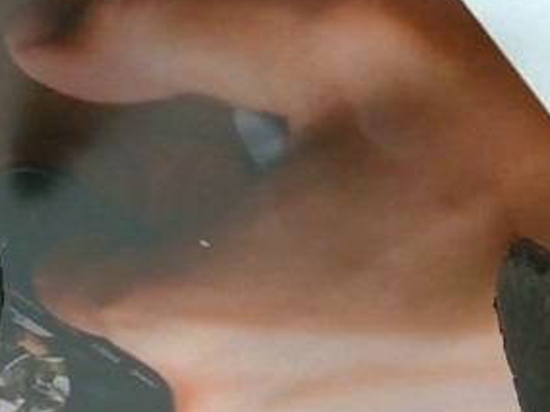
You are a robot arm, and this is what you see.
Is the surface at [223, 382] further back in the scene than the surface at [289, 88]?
Yes.

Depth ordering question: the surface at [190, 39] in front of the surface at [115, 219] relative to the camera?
Yes.

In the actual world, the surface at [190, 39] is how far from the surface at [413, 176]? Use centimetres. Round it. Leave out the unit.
4

